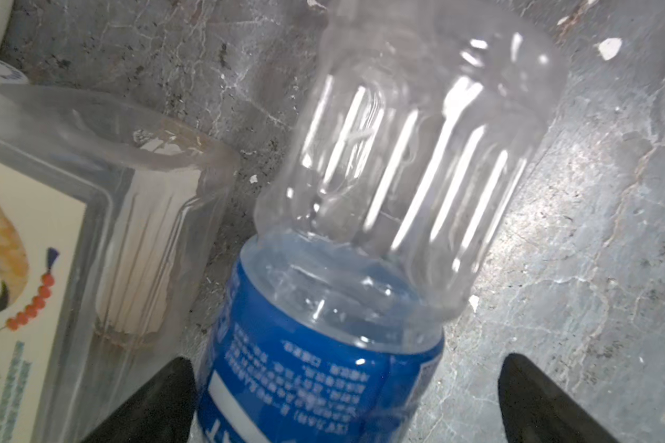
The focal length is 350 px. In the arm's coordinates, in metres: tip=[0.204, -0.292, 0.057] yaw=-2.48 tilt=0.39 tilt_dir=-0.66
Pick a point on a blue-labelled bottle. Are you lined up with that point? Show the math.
Blue-labelled bottle: at (320, 372)
Spot straight below the gripper: (346, 383)
Error right in the image ~ -0.004 m
Error up in the image ~ 0.013 m
Image right, in the arm's axes = (cos(yaw), sin(yaw)) = (cos(-2.48), sin(-2.48)) = (-0.789, -0.614)
Image up, in the arm's axes = (-sin(yaw), cos(yaw)) = (0.614, -0.789)
Move = error right * image right + error up * image up = -0.004 * (-0.789, -0.614) + 0.013 * (0.614, -0.789) = (0.011, -0.008) m
Target = tip + move = (0.204, -0.292) + (0.011, -0.008) = (0.215, -0.300) m
Distance to move = sqrt(0.011**2 + (-0.008)**2) = 0.014 m
Lined up (within 0.02 m)? 0.014 < 0.02, so yes
